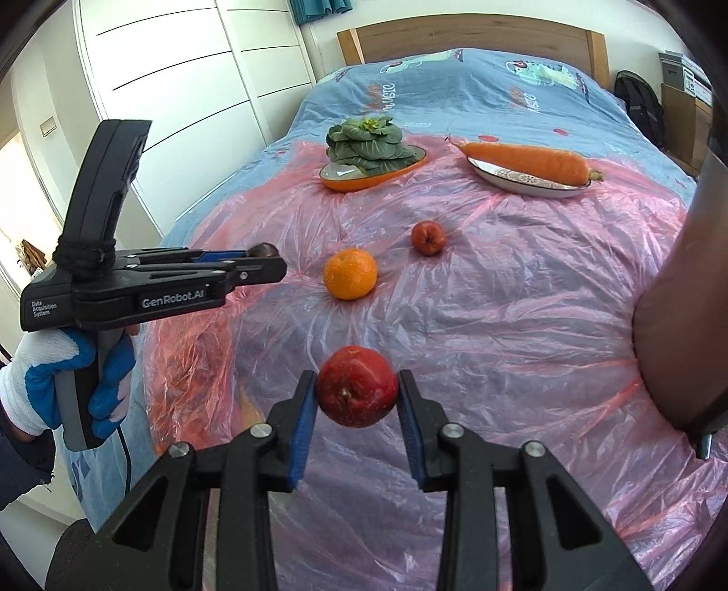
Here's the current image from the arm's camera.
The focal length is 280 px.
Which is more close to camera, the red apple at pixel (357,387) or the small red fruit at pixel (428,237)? The red apple.
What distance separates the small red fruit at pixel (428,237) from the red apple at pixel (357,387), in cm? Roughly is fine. About 17 centimetres.
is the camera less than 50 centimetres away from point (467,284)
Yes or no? Yes.
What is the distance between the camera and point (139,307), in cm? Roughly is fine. About 10 centimetres.
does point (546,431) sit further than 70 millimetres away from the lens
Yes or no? Yes.
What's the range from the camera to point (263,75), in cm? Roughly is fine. About 102 centimetres.
